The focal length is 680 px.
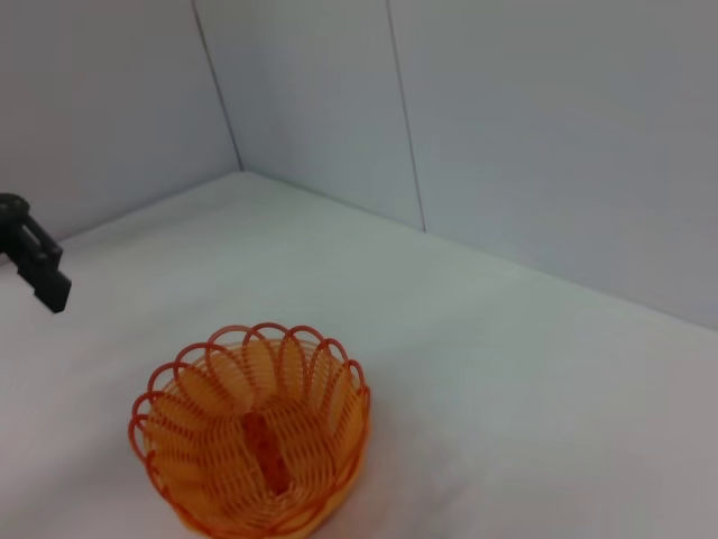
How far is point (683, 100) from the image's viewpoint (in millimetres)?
393

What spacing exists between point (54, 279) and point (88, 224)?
49.7cm

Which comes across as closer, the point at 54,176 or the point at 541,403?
the point at 541,403

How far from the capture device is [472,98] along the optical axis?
1.728ft

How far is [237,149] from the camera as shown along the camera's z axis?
95.1cm

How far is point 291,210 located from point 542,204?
0.355m

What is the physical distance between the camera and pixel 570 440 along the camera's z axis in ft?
1.288

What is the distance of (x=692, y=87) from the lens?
385mm

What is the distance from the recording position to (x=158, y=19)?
2.766 ft

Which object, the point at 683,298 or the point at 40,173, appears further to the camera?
the point at 40,173

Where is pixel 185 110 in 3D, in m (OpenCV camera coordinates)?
(-0.237, -0.211, 0.898)

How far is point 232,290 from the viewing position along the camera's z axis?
64.4 cm

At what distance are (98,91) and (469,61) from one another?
0.515 m

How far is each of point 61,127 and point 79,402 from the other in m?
0.425

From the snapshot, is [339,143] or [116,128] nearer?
[339,143]

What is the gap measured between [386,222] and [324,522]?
1.271 feet

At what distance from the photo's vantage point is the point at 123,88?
0.845 m

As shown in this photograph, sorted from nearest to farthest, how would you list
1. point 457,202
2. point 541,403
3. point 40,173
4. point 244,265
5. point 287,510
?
point 287,510
point 541,403
point 457,202
point 244,265
point 40,173

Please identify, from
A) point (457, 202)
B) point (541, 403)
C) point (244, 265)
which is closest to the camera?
point (541, 403)

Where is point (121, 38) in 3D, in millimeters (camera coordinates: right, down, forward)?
(-294, -280, 826)

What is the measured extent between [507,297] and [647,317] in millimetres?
104

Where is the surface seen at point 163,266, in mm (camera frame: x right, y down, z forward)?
(-215, -5, 724)

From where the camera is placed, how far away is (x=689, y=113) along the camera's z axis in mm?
393
